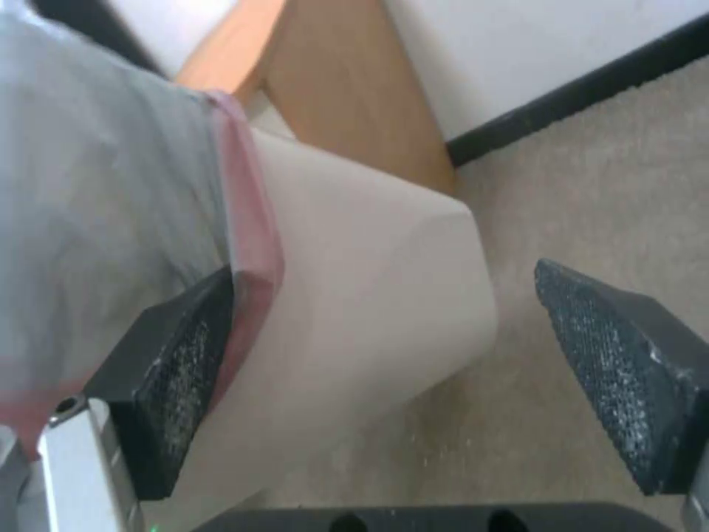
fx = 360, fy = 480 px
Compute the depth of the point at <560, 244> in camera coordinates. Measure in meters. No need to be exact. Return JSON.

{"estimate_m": 0.57}

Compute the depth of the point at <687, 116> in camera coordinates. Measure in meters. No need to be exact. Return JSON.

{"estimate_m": 0.53}

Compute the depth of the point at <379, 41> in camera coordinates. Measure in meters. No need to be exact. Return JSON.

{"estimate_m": 0.57}

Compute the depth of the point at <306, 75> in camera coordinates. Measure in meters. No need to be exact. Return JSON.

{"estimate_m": 0.40}

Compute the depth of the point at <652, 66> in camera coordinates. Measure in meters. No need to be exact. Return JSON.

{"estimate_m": 0.57}

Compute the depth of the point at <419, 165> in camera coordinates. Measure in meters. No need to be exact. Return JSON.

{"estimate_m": 0.63}

